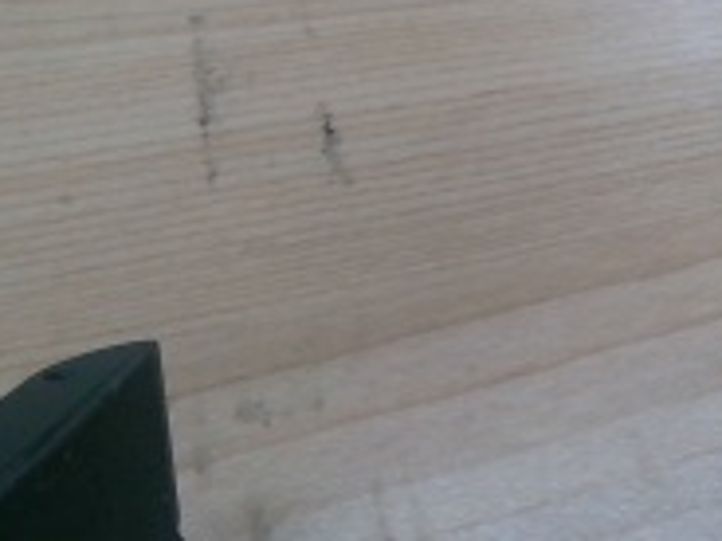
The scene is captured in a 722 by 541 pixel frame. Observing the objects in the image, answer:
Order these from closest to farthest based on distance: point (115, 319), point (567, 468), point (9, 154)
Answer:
point (567, 468)
point (115, 319)
point (9, 154)

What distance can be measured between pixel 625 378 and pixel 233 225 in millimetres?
69

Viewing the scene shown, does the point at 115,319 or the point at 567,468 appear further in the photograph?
the point at 115,319

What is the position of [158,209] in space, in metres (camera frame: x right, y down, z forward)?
(-0.033, -0.010, 0.149)

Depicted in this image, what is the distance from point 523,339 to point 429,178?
1.37 inches

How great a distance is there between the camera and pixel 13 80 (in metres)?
0.168

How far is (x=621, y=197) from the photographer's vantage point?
142mm

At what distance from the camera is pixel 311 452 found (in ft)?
0.405

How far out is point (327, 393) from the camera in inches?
5.04

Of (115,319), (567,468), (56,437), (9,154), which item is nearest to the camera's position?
(56,437)

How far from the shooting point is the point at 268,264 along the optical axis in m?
0.141

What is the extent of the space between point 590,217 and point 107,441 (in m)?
0.089

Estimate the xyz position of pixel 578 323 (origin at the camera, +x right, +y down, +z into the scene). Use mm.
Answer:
(34, 8, 130)

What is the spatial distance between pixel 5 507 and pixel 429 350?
73 millimetres

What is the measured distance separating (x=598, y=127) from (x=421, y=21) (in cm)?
4.2

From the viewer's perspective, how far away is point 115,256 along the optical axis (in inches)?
5.71

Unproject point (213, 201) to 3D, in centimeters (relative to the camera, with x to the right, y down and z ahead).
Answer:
(-2.4, -1.1, 14.9)

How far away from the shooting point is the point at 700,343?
0.126m

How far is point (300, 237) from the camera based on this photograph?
0.144 meters

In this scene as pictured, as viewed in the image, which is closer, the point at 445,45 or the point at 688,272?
the point at 688,272

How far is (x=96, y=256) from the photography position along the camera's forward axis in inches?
5.72

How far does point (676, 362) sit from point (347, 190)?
0.062 metres
